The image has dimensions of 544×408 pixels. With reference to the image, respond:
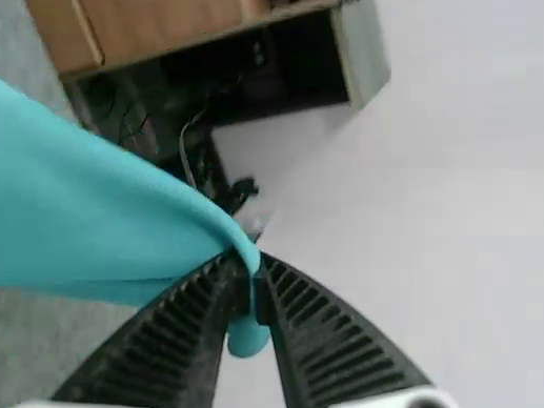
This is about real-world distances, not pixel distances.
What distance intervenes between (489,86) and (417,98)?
0.225m

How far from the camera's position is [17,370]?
14.12 inches

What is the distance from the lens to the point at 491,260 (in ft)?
3.375

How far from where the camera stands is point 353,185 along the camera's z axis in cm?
163.0

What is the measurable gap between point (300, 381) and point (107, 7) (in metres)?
1.136

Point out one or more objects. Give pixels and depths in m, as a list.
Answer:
- wooden cabinet (164, 2): 1.032 m

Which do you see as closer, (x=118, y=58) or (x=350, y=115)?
(x=118, y=58)

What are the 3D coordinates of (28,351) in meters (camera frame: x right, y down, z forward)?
(-0.183, 0.111, 0.369)

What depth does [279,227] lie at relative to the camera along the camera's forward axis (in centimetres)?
152.8

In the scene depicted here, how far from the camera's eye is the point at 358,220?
4.586 feet

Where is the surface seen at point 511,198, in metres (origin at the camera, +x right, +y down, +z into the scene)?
(0.621, -0.015, 1.227)

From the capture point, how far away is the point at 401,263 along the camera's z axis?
1129mm

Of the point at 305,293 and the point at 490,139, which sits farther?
the point at 490,139

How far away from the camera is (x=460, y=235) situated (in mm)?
1153

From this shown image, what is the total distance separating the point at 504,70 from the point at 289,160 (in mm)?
761

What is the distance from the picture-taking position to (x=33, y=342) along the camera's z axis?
0.372m

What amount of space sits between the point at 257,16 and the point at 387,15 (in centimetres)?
70.3

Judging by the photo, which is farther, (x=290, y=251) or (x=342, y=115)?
(x=342, y=115)
